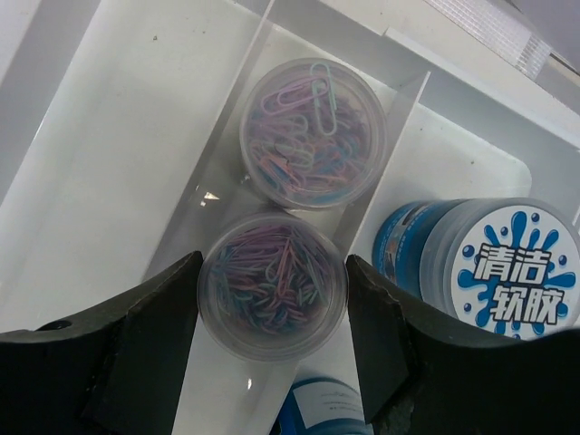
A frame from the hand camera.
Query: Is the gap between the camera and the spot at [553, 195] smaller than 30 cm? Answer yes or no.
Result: Yes.
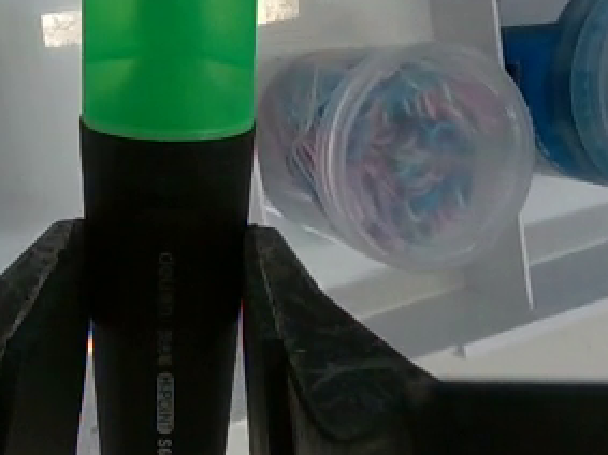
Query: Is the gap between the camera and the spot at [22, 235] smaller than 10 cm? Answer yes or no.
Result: No.
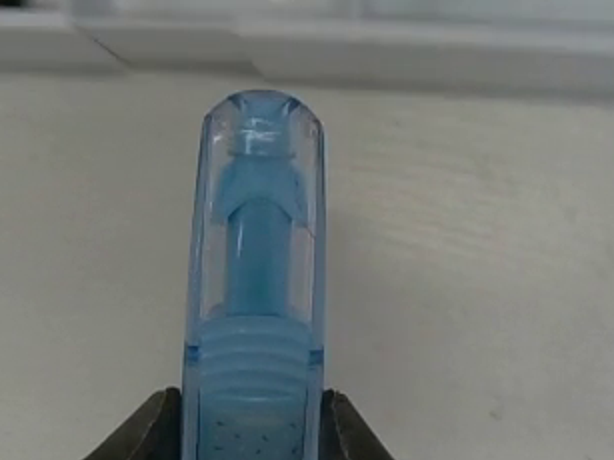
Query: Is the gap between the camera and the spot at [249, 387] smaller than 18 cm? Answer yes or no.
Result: Yes.
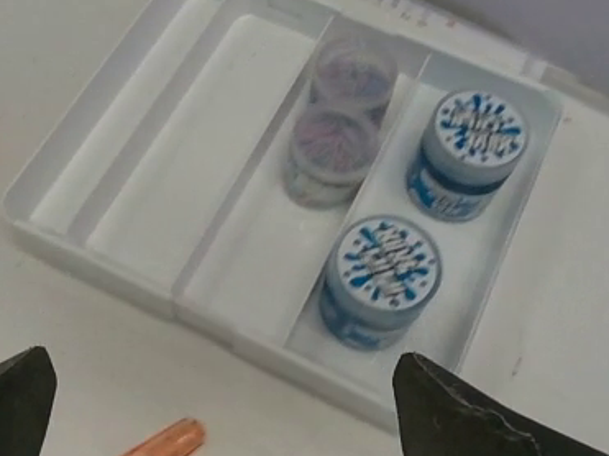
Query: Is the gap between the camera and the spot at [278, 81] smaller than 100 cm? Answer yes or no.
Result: Yes.
